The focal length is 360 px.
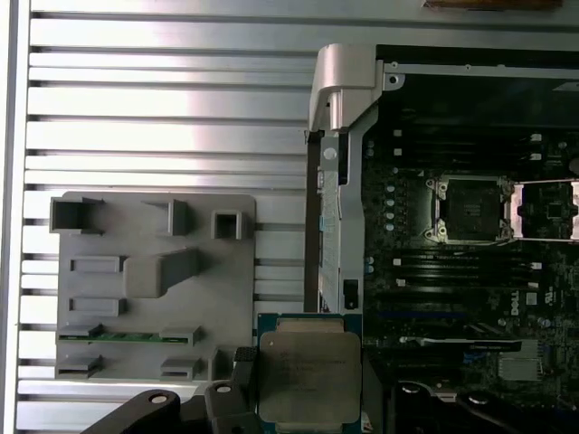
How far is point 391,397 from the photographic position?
0.112 m

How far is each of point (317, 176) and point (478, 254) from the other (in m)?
0.192

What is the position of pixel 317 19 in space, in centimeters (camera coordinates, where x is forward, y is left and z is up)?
(41.4, -3.4, 23.4)

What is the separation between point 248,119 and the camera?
1.349 ft

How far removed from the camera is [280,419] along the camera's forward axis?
0.487 ft

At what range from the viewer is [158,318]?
39.8cm

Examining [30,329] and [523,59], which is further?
[30,329]

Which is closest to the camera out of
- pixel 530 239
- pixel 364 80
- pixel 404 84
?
pixel 364 80

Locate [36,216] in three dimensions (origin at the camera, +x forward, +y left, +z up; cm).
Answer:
(40.8, 28.8, 0.5)

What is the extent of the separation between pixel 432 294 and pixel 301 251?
0.149 metres

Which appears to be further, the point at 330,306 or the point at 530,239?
the point at 530,239

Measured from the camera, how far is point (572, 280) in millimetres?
387

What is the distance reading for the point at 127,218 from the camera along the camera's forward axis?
40.1cm

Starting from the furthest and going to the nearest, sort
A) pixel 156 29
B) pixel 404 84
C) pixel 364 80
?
pixel 156 29
pixel 404 84
pixel 364 80

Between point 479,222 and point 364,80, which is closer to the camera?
point 364,80

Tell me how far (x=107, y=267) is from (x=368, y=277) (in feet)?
0.933

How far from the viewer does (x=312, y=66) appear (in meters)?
0.412

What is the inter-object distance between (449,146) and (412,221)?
0.091 meters

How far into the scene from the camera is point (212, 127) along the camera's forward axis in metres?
0.411

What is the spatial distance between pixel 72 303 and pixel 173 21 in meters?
0.339

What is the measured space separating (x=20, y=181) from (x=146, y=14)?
0.241 m

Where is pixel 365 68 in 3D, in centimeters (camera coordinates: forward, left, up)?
(23.9, -5.2, 10.2)

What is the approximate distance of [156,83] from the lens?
0.412 meters
